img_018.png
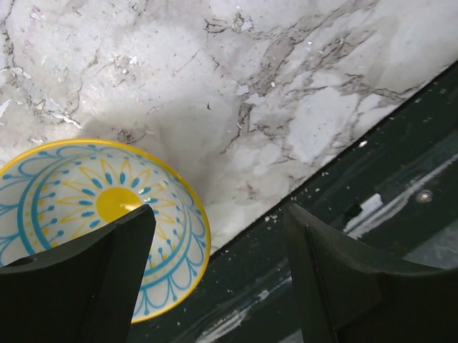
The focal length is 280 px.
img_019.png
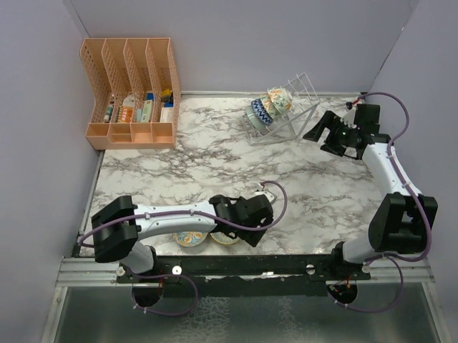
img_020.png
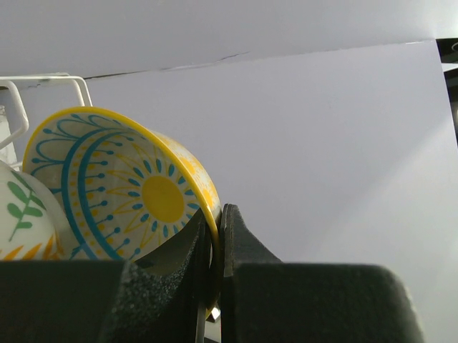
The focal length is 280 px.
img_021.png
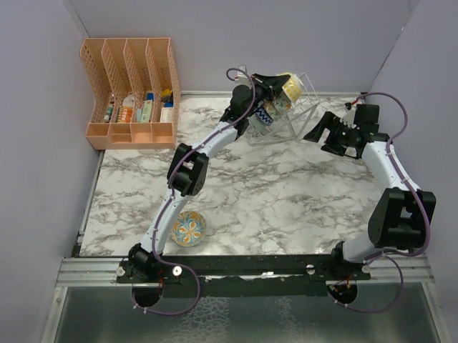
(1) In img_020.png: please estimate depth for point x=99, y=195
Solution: about 17.5 cm
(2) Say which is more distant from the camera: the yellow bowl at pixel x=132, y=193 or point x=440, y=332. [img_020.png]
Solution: point x=440, y=332
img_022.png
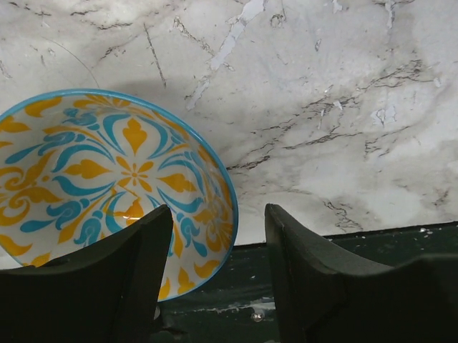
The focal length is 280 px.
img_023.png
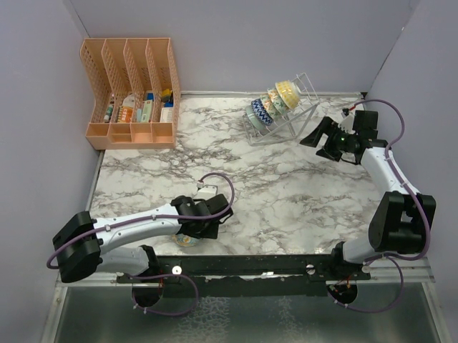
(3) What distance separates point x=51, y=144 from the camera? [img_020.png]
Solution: about 14.4 cm
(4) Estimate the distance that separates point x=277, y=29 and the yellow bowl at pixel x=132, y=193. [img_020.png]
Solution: about 42.0 cm
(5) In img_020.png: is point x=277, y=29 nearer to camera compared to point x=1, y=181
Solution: no
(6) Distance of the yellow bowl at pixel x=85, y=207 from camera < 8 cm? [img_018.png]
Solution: no
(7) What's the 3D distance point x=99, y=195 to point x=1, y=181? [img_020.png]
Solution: about 7.6 cm
